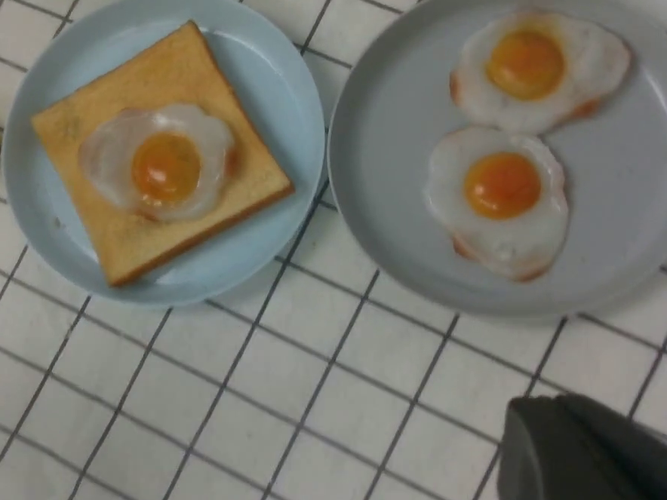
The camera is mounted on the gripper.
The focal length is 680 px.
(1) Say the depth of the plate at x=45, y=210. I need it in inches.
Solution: 16.1
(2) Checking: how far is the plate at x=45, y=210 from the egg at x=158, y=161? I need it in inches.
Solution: 3.3
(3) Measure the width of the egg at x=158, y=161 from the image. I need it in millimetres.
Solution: 83
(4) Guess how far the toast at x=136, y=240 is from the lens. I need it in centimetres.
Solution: 37.9
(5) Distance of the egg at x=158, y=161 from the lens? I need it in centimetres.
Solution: 37.2
